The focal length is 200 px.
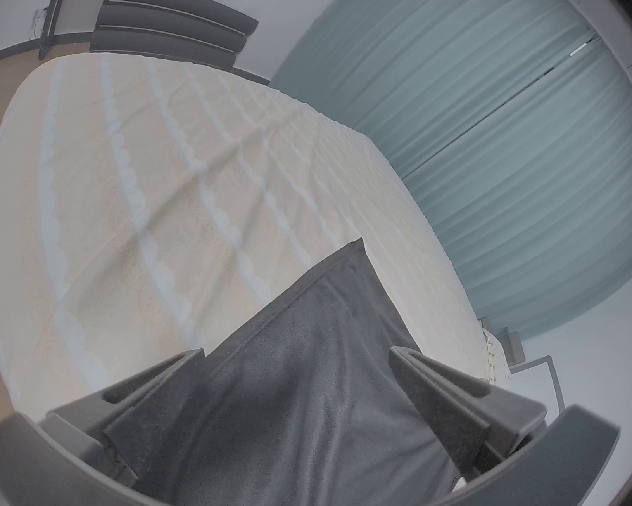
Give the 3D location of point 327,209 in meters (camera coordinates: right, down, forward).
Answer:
(0.020, -0.073, 0.332)

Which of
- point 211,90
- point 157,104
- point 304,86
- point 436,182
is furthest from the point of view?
point 304,86

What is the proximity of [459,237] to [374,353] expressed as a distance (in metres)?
1.441

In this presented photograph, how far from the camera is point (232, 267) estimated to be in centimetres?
17.1

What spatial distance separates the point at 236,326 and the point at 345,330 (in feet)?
0.414

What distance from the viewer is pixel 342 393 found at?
0.183 metres

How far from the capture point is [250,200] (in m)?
0.223

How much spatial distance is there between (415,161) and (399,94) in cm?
50.9

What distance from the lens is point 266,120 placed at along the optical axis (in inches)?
13.58

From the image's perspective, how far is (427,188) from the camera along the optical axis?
1.309 m

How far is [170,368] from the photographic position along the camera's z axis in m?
0.066

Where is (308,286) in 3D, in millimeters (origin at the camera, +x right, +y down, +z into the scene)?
(-9, 38, 223)

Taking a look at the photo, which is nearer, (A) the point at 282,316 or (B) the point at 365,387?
(A) the point at 282,316

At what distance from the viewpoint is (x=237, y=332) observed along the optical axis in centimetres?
14.8

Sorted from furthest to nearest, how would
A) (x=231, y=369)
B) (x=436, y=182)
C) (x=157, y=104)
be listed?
(x=436, y=182), (x=157, y=104), (x=231, y=369)

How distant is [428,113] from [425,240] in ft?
3.344

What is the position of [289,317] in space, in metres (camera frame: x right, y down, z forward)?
(-0.025, 0.063, 0.189)

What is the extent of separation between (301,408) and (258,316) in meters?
0.091

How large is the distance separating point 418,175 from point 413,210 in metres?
0.581

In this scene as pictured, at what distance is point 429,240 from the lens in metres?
0.862

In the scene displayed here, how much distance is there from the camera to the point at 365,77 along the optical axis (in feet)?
4.035

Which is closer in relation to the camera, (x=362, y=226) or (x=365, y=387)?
(x=365, y=387)
